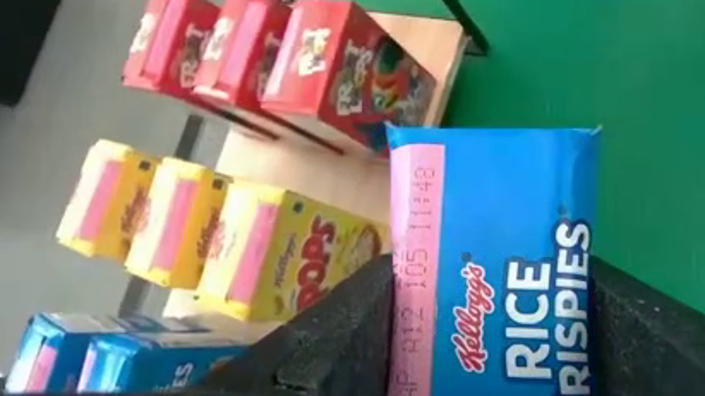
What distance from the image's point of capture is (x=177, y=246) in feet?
1.14

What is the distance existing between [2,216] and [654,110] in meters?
2.45

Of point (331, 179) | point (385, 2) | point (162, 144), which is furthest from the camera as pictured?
point (162, 144)

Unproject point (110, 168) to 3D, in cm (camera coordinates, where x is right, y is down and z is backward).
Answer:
(-15.7, -2.0, -39.1)

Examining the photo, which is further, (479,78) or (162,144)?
(162,144)

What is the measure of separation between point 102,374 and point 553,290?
33.1cm

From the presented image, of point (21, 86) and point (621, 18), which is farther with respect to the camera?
point (21, 86)

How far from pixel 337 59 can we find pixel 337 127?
40mm

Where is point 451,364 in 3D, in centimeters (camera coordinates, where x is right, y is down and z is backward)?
(1.6, 2.7, -9.0)

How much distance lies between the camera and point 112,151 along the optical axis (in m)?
0.40

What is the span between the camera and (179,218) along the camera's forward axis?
348mm

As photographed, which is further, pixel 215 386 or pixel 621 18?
pixel 621 18

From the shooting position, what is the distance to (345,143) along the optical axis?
0.37 m

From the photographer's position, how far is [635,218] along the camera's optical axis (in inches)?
14.11

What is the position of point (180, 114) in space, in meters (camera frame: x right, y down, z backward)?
(-0.547, -0.274, -1.894)

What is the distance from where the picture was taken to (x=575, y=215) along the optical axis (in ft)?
0.29

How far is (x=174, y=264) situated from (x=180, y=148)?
5.212 feet

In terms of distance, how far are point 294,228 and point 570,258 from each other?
0.25 metres

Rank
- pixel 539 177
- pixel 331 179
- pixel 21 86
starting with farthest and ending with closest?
pixel 21 86
pixel 331 179
pixel 539 177

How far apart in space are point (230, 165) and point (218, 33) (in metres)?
0.17

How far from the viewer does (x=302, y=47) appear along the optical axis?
32.7 cm

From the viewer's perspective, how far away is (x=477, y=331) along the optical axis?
0.295 feet

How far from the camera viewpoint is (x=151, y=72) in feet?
1.28
